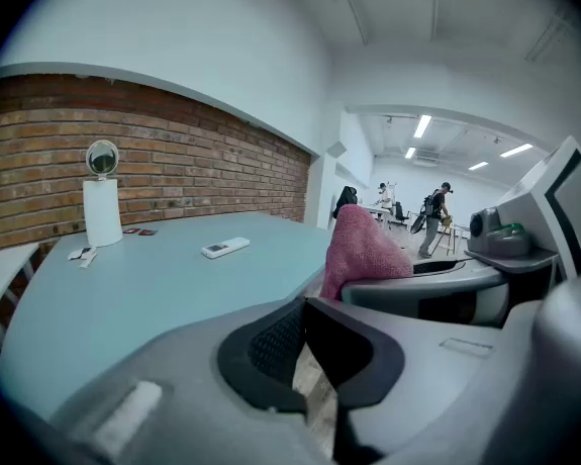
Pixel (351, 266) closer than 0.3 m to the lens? Yes
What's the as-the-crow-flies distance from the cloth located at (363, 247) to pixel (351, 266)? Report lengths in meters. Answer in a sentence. The 3D distance between the cloth located at (363, 247) and pixel (351, 266) comes to 0.017 m.
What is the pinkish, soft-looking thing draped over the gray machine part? It is a pink cloth or towel.
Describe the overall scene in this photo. This is a wide-angle view of a bright indoor workspace with white walls, a brick section on the left and a pale blue-green table holding a few small items. Gray and black robot or gripper parts fill the foreground, with a piece of fabric draped over one of them. In the background, a person in a cap is near some equipment under ceiling lights.
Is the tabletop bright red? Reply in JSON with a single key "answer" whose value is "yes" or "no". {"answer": "no"}
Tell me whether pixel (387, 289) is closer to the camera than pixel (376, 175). Yes
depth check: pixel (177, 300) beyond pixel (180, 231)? No
